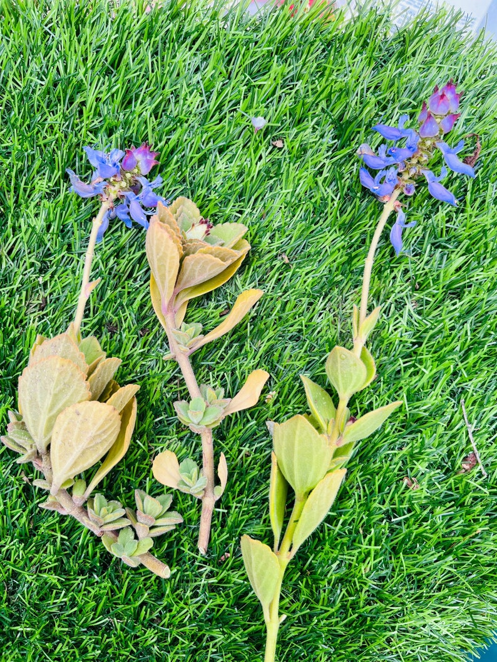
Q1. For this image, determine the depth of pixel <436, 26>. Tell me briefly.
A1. The camera is 45.0 centimeters from pixel <436, 26>.

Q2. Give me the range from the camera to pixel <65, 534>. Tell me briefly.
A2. I'd estimate 40.6 centimeters.

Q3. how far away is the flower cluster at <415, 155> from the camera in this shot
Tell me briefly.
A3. 39.9 centimeters, roughly.

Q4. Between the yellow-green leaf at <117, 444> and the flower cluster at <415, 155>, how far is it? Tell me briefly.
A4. Straight line: 18.5 centimeters.

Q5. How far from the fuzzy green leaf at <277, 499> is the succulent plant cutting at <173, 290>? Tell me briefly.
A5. 10.3 centimeters

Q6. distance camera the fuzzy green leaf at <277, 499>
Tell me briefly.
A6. 39.1 centimeters, roughly.

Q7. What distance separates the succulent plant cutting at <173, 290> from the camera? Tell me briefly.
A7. Roughly 38.7 centimeters from the viewpoint.

